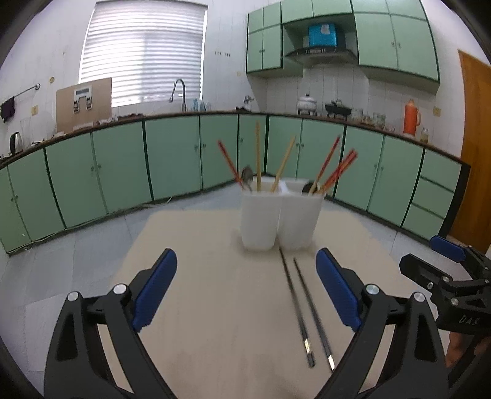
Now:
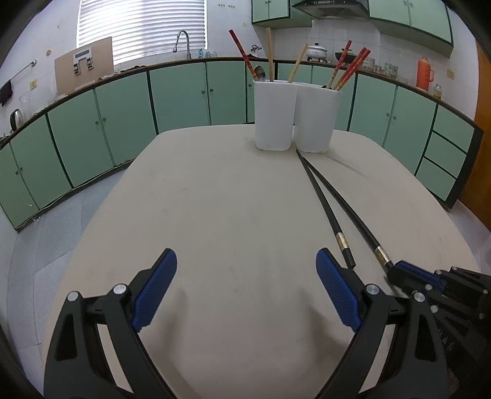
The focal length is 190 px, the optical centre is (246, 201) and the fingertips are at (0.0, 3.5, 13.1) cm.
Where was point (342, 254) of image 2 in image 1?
[306, 357]
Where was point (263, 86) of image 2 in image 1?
[249, 199]
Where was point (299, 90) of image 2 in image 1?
[283, 200]
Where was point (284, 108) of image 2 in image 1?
[268, 216]
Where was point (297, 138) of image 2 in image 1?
[281, 234]
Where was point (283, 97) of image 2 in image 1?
[267, 208]
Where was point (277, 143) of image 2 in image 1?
[261, 243]
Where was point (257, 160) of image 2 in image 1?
[241, 262]
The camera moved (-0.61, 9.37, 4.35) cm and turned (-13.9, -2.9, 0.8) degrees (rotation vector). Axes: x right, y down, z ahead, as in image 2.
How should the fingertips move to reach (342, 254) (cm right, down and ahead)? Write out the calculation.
Same point in image 1: (306, 357)
Lens distortion: too large to triangulate
Estimated depth ≈ 15.7 cm
Right of the camera ≈ 8.9 cm
Down from the camera ≈ 5.0 cm
Offset = (right, down, depth) − fingertips = (8.9, 5.0, 15.7) − (0.0, 3.5, 13.1) = (8.9, 1.5, 2.6) cm
Between the fingers? no
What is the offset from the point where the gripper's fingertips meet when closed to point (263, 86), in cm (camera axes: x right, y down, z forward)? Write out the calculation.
Same point in image 1: (249, 199)
Lens distortion: too large to triangulate
Estimated depth ≈ 25.0 cm
Right of the camera ≈ 2.5 cm
Down from the camera ≈ -17.5 cm
Offset = (right, down, depth) − fingertips = (2.5, -17.5, 25.0) − (0.0, 3.5, 13.1) = (2.5, -21.0, 11.9) cm
Between the fingers? no
